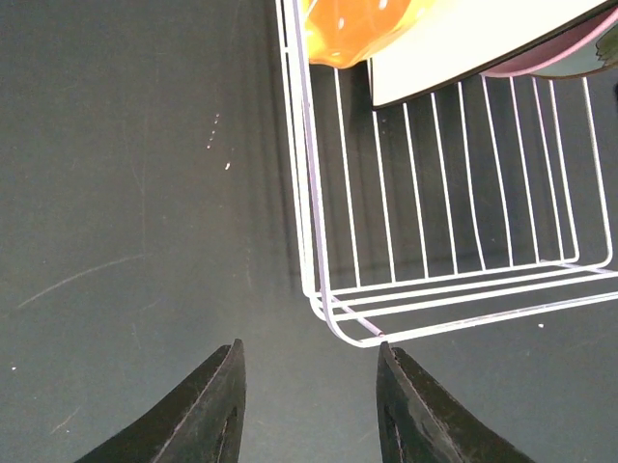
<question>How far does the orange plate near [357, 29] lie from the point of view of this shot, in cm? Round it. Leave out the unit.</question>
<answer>23</answer>
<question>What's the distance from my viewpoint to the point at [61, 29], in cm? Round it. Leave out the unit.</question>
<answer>27</answer>
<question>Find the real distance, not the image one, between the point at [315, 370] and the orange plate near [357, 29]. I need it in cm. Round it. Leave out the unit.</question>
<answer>25</answer>
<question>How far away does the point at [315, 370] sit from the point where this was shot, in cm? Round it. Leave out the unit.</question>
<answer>30</answer>
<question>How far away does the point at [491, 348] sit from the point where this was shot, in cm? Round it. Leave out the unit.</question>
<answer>35</answer>
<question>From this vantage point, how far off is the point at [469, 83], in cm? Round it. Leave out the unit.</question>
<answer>37</answer>
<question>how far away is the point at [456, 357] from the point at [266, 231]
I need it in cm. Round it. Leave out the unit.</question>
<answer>20</answer>
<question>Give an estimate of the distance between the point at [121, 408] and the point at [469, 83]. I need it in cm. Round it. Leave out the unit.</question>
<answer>41</answer>
